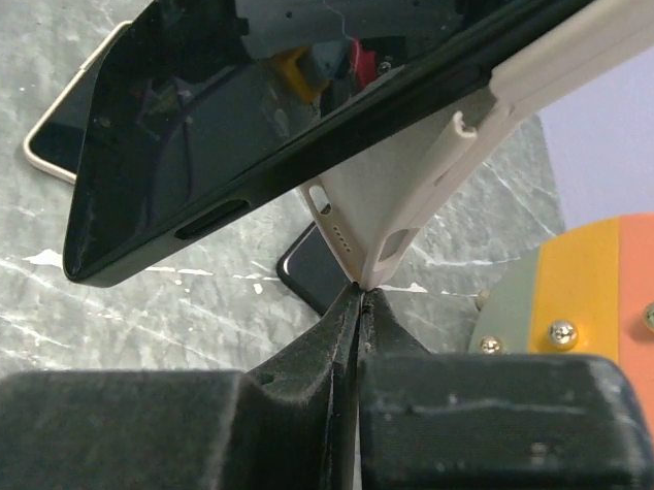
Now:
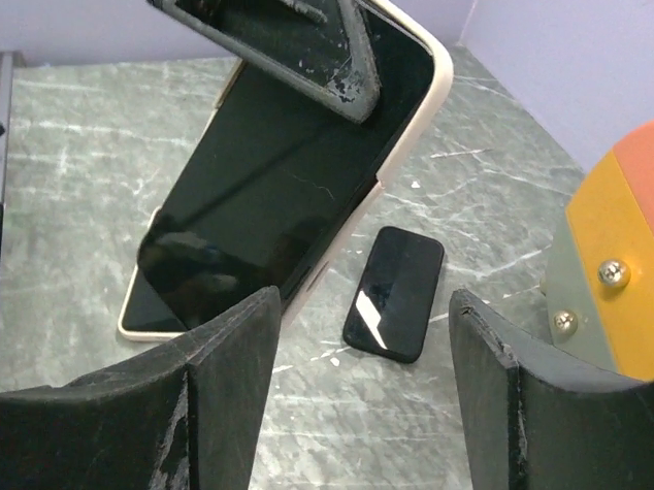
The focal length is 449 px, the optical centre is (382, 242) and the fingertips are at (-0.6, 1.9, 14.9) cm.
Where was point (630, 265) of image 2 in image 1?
[581, 334]
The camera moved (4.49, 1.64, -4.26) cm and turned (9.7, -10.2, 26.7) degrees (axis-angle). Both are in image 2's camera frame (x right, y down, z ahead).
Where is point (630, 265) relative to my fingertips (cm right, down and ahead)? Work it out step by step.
In image 1: (581, 334)
Lens distortion: small
Without the rotation = (581, 334) rotated by (-9.7, 10.2, -26.7) degrees = (736, 292)
Disparity in x = 736 − 630 = 106 px
Pixels from centre = 736 − 382 = 354 px
Depth = (focal length × move right − pixels from centre × move ahead) / disparity = (449 × 4.49 − 354 × (-4.26)) / 106 = (2016.01 − (-1508.04)) / 106 = 3524.05 / 106 = 33.2 cm
Right of the camera ≈ 18.5 cm
Down from the camera ≈ 1.7 cm
From the fingertips = (right, down, depth) − fingertips = (18.5, 1.7, 33.2) − (-0.6, 1.9, 14.9) = (19.1, -0.2, 18.3) cm
Between the fingers? no
